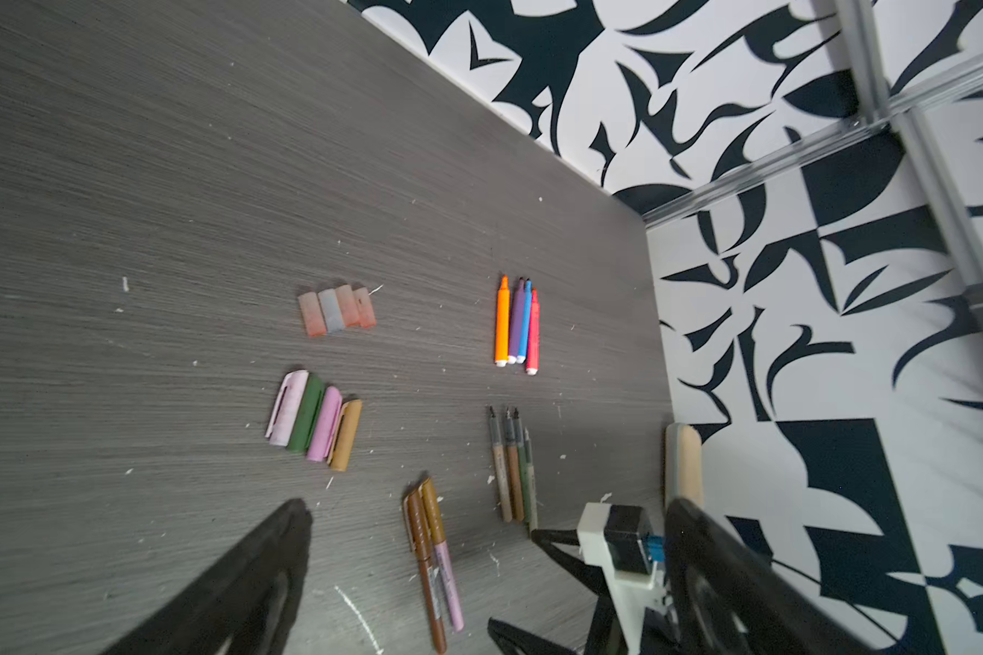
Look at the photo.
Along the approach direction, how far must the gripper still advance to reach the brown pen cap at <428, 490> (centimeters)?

18.9

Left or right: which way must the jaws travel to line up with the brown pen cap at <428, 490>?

left

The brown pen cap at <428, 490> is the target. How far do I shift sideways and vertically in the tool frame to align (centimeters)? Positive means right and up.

-5.1, -22.0

